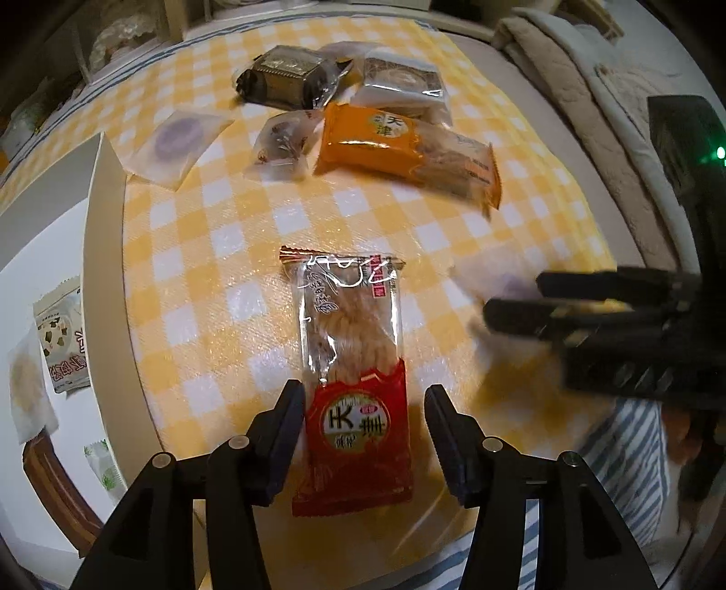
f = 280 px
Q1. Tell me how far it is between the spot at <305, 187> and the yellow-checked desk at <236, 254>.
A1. 0.058 metres.

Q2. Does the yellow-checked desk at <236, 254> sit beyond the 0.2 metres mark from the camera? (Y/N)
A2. N.

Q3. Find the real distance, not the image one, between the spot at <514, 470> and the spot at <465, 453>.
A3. 0.017 metres.

